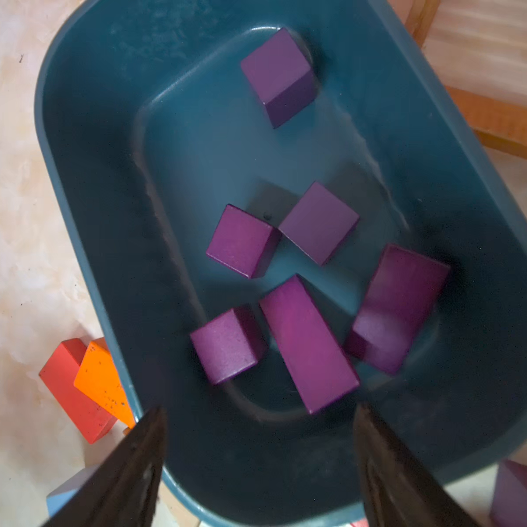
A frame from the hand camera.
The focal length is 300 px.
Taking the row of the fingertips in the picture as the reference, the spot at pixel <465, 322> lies above it.
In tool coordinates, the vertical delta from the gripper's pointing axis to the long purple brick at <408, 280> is 1.3 cm up.
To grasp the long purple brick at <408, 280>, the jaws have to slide right.
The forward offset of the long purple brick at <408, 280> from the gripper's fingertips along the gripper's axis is 6.1 cm.
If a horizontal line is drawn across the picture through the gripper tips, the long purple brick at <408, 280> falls above it.
